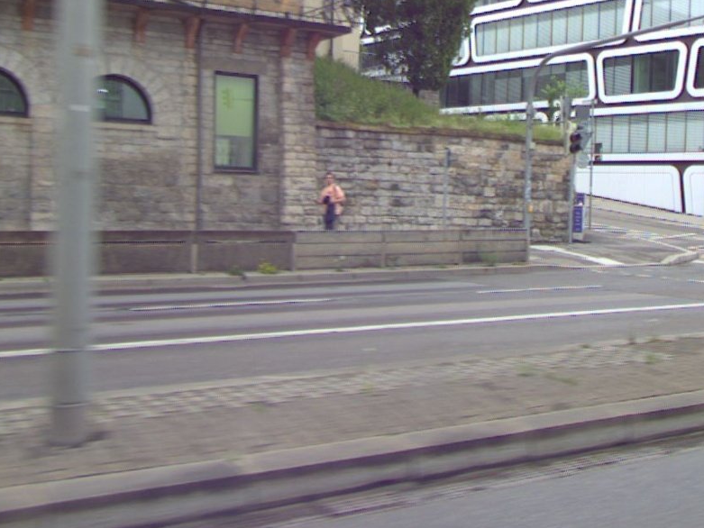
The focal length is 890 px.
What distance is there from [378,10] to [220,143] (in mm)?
10745

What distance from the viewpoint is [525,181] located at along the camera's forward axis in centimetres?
2581

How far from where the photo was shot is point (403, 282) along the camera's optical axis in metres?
16.4

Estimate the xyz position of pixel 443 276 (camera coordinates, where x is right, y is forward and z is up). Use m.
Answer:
(1.83, 17.63, -0.22)

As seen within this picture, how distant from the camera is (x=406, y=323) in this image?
1085cm

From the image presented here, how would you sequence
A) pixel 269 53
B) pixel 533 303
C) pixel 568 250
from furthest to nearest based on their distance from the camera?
pixel 568 250 → pixel 269 53 → pixel 533 303

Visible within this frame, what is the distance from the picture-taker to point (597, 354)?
293 inches

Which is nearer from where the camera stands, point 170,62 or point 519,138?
point 170,62

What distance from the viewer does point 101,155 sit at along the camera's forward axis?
19769mm

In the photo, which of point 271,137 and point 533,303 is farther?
point 271,137

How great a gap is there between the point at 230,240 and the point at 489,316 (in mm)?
7197

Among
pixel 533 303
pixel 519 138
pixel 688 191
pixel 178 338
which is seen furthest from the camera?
pixel 688 191

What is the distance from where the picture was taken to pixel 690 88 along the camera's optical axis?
50.7 meters

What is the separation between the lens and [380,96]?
2536 cm

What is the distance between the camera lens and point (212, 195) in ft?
69.4

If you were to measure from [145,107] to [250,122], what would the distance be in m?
2.54

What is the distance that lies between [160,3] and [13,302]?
9.20m

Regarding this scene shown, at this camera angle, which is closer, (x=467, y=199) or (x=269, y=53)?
(x=269, y=53)

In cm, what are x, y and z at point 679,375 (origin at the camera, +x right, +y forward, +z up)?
(248, 677, -80)

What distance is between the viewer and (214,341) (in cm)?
943

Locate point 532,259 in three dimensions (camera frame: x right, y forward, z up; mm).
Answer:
(4272, 21031, 131)

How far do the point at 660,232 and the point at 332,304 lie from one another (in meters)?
22.8

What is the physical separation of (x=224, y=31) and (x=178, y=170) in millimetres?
3470
